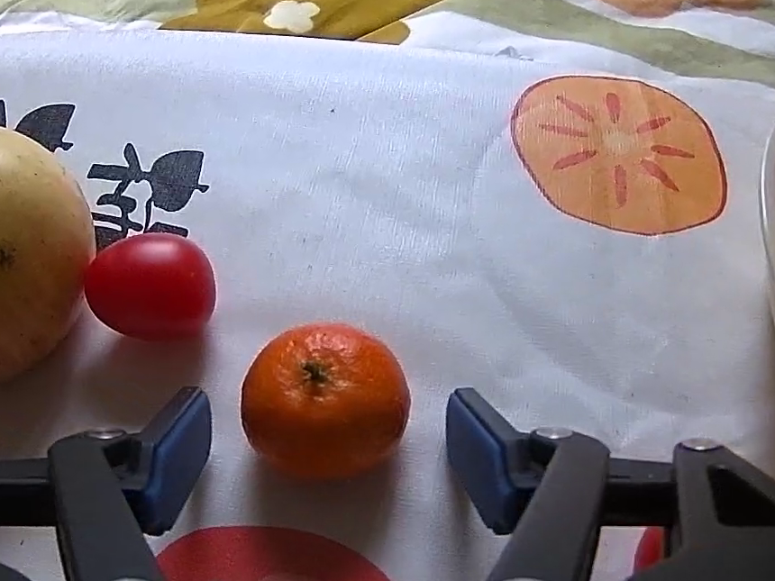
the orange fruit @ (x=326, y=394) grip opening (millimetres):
39
